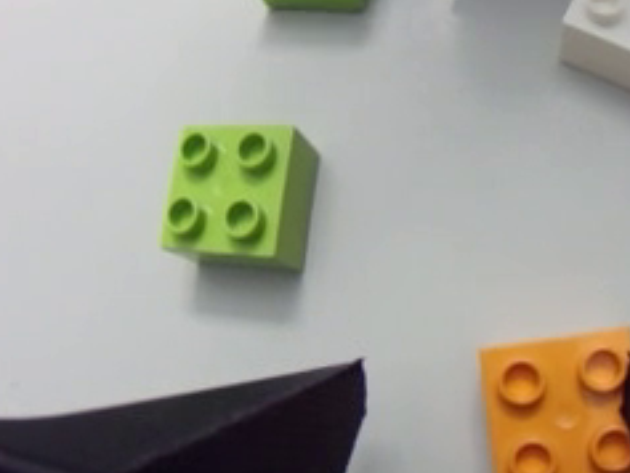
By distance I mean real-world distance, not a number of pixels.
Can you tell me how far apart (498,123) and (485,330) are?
51mm

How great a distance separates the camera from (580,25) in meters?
0.123

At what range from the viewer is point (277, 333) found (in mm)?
150

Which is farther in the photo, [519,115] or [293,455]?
[519,115]

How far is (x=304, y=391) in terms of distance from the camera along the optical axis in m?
0.102

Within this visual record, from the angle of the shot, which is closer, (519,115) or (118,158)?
(519,115)

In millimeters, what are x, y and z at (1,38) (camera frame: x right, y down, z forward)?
(-137, -77, 219)

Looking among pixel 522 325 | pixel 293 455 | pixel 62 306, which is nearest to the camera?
pixel 293 455

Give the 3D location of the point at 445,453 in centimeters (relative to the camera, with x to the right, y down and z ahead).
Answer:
(2.8, 5.0, 13.1)

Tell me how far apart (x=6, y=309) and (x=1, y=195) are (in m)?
0.040

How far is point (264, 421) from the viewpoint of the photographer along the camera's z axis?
0.086m

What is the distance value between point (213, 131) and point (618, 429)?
11.3cm

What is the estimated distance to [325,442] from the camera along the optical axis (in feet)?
0.360

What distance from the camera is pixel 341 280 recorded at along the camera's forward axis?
0.148m

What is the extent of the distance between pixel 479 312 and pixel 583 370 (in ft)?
0.109

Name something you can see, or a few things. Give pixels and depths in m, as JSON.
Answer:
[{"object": "orange brick", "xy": [564, 415], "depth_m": 0.107}]

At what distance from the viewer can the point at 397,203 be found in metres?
0.147

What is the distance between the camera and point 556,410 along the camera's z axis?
0.352 feet
